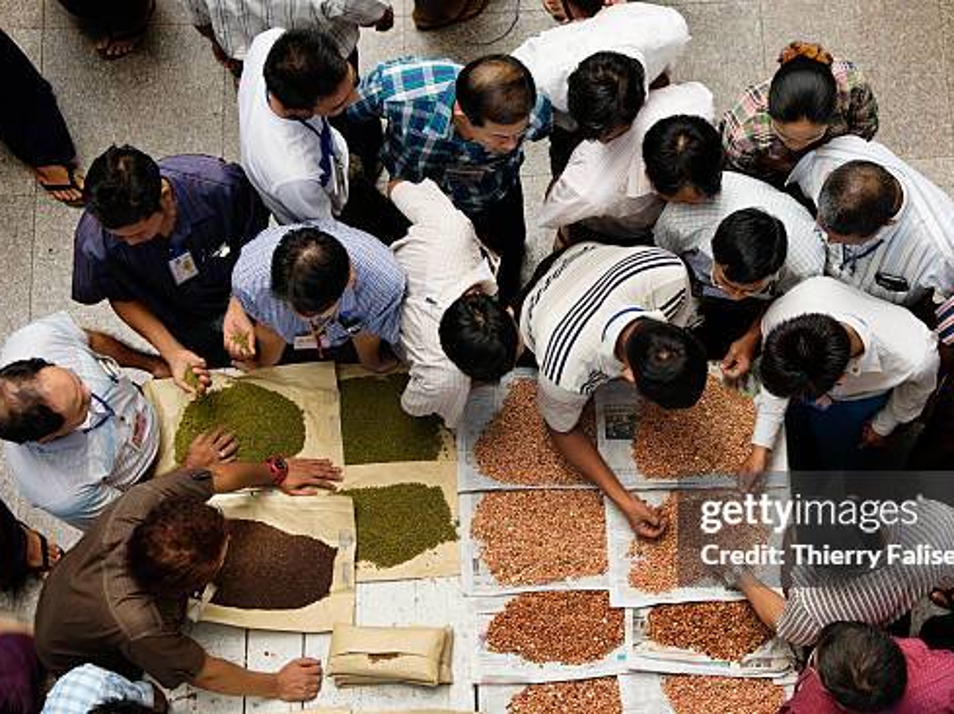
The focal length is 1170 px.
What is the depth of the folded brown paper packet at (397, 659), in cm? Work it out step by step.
Edges: (328, 654), (452, 657)
Real span ~ 30.4 cm
Apparent span = sqrt((452 - 328)**2 + (657 - 654)**2) = 124 px
Distance = focal length * real span / apparent span = 1170 * 30.4 / 124 = 286.8 cm
